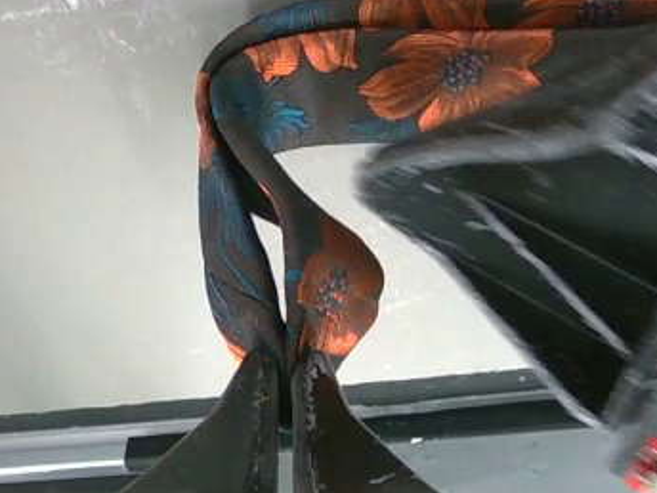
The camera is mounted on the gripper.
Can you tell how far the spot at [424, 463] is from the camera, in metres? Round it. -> About 0.32 m from the camera.
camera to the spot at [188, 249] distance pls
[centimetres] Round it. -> 24 cm or so.
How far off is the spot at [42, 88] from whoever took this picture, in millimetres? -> Close to 196 mm.
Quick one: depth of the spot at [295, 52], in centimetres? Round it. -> It's about 18 cm away.
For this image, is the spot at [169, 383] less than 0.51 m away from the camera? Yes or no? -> Yes
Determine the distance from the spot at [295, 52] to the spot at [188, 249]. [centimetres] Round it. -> They're about 8 cm apart.
